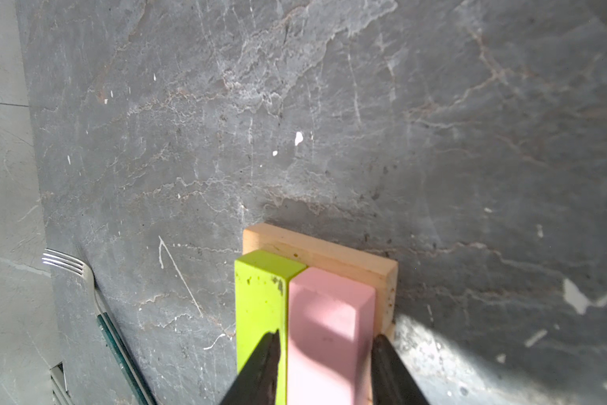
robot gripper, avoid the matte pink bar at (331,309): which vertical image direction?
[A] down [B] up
A
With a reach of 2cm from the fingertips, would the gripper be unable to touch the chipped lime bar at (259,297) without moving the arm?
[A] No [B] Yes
B
